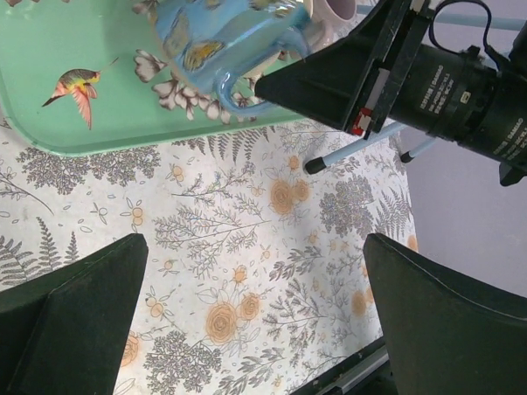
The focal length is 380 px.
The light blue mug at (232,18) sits 0.199 meters from the gripper's fingertips.
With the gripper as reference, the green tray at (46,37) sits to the left.
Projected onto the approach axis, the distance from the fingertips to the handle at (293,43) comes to 0.187 meters.
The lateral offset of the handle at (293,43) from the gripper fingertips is 0.025 meters right.
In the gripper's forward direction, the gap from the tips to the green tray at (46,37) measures 0.212 meters.
